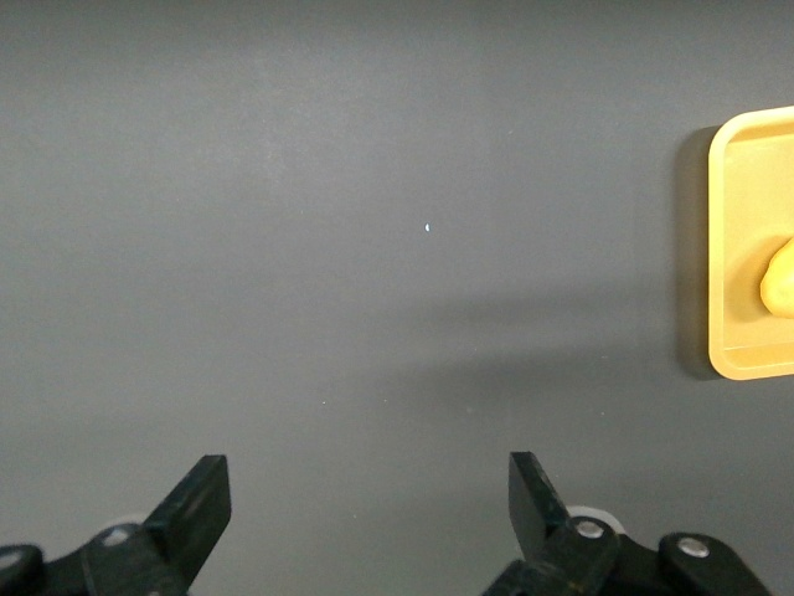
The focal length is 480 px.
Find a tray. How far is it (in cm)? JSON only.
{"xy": [751, 155], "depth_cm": 46.5}
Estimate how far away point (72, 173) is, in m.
0.471
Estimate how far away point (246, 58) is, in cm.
45.1
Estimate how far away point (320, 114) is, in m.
0.461
